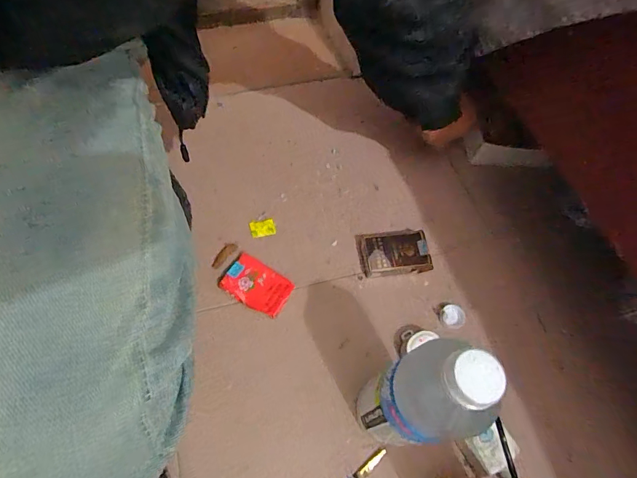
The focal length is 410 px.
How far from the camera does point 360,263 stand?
0.586 metres

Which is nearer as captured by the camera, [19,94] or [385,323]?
[19,94]

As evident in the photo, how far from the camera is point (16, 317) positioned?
16.6 centimetres

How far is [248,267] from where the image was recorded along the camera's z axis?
0.551m

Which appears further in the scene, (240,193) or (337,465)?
(240,193)

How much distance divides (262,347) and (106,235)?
35.8 cm

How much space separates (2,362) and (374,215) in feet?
1.738

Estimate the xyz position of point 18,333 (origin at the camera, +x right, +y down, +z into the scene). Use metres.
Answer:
(-0.124, 0.039, 0.165)

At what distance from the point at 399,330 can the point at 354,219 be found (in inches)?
6.94

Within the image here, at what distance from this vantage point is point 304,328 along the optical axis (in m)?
0.544

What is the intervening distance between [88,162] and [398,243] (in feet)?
1.466

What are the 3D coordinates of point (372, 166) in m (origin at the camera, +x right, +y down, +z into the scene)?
(0.089, -0.120, 0.680)

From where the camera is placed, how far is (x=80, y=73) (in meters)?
0.228

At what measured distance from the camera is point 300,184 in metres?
0.649

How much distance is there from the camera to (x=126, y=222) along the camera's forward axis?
0.212m

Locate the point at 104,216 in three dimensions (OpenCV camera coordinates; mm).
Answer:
(-109, -12, 205)

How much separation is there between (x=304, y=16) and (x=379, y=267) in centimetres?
55.9

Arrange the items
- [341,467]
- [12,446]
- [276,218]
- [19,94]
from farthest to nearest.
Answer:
1. [276,218]
2. [341,467]
3. [19,94]
4. [12,446]

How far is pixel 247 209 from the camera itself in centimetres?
61.2

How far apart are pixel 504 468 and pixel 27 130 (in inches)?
20.93

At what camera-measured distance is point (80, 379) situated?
17.5 centimetres

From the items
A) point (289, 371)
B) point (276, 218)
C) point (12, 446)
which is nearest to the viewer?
point (12, 446)
